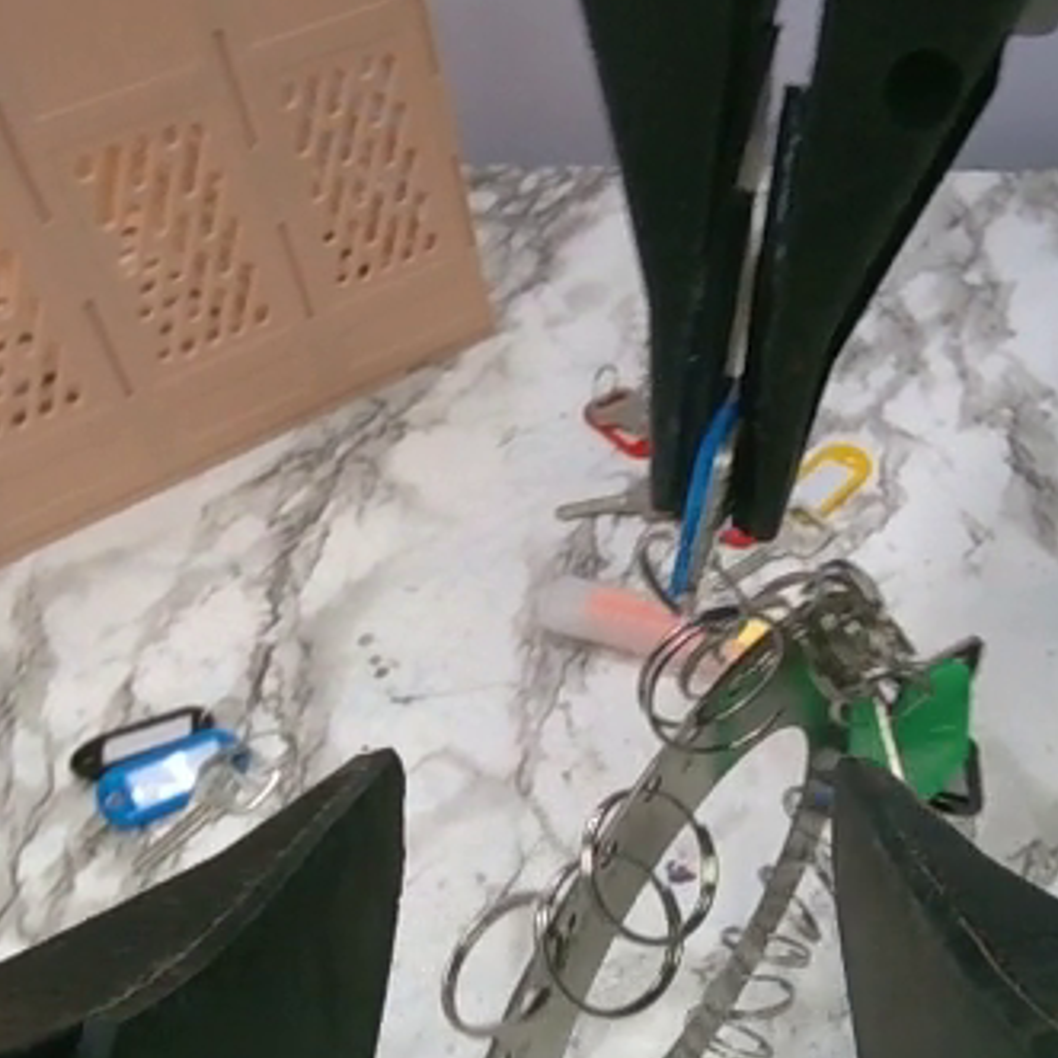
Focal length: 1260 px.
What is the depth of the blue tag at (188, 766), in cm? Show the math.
Physical size ≈ 4.7 cm
Edge pixels: (101, 810), (238, 742)
Size in pixels = √((238 − 101)² + (810 − 742)²) = 153 px
Distance = focal length × physical size / size in pixels = 1260 × 4.7 / 153 = 38.7 cm
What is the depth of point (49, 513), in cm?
50.3
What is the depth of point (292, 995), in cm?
10.4
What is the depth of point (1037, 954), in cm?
8.7
